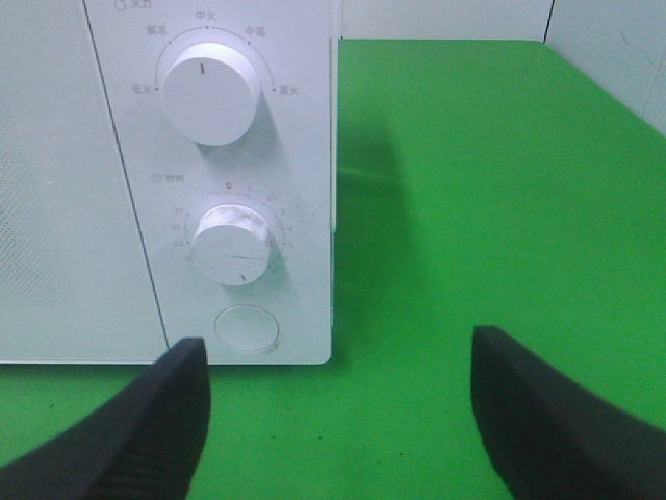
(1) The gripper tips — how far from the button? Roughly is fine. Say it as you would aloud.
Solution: Seventeen centimetres
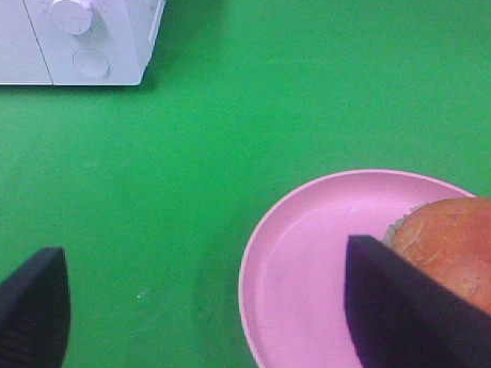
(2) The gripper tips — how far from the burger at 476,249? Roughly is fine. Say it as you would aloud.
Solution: Twenty-two centimetres
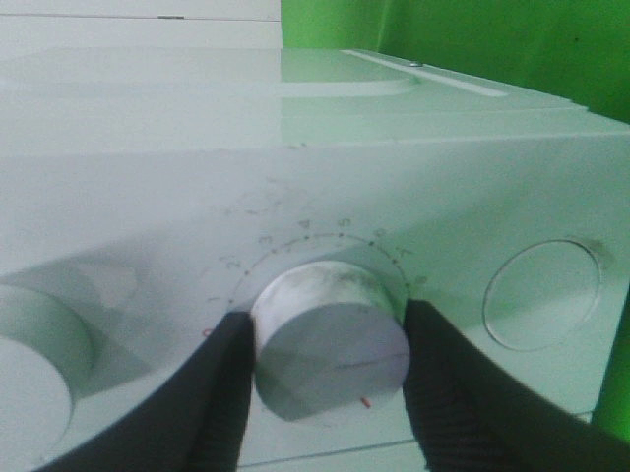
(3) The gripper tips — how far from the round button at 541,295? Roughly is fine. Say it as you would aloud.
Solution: Six centimetres
